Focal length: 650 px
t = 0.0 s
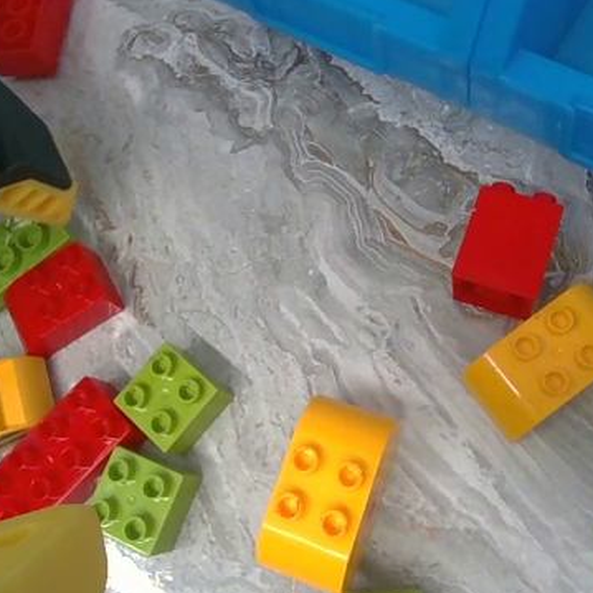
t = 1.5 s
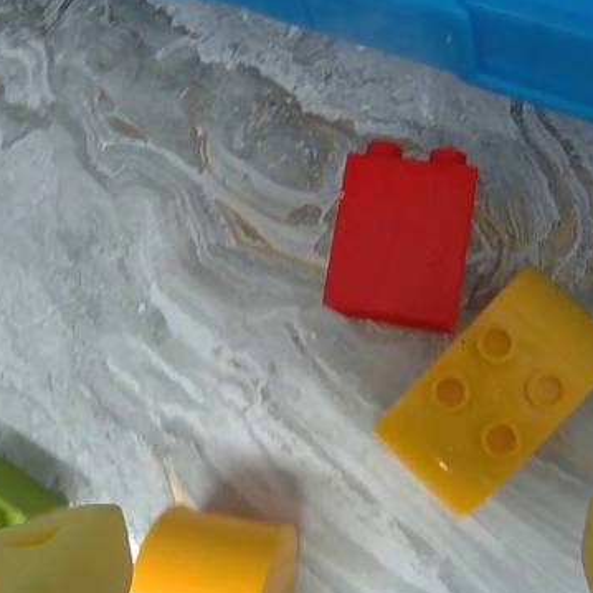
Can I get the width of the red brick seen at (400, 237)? 1.2 inches
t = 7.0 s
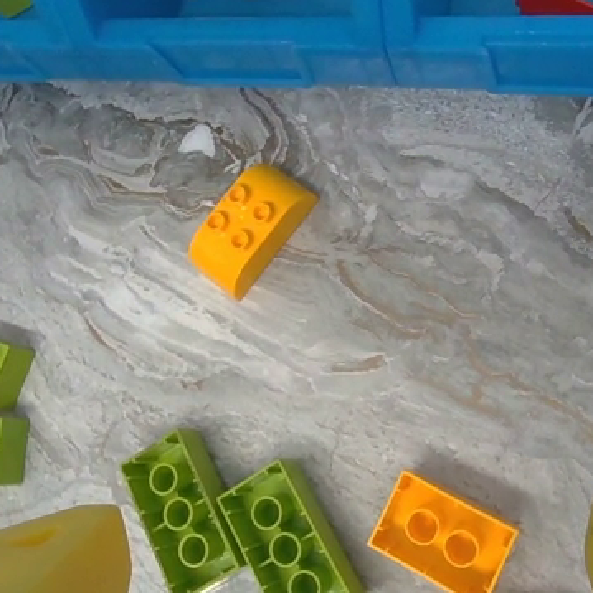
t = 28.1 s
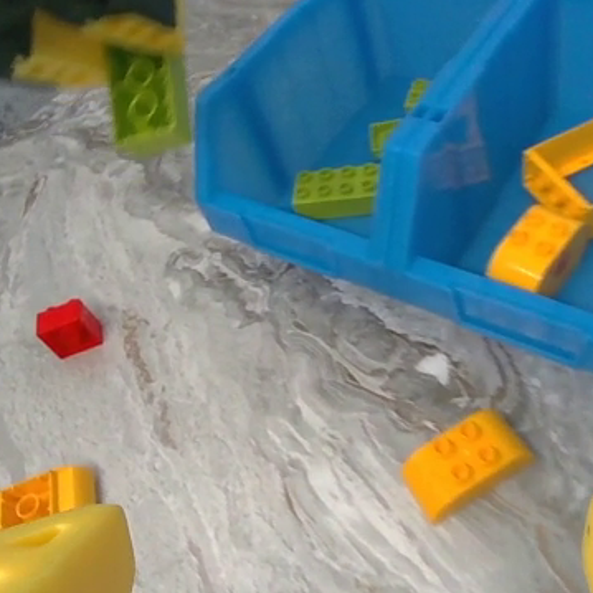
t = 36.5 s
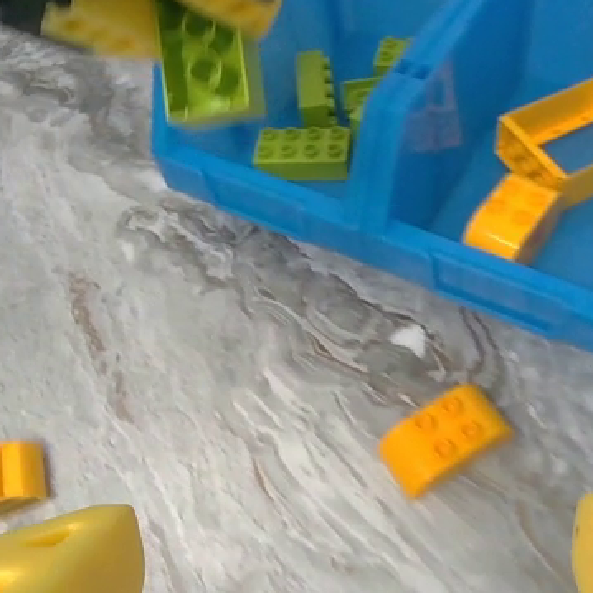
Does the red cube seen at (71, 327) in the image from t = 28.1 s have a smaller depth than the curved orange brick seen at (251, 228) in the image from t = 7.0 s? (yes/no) No
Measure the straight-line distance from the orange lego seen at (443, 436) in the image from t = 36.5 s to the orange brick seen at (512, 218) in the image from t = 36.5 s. 5.0 inches
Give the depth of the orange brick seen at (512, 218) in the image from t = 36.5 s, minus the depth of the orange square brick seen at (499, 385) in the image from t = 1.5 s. 7.9 inches
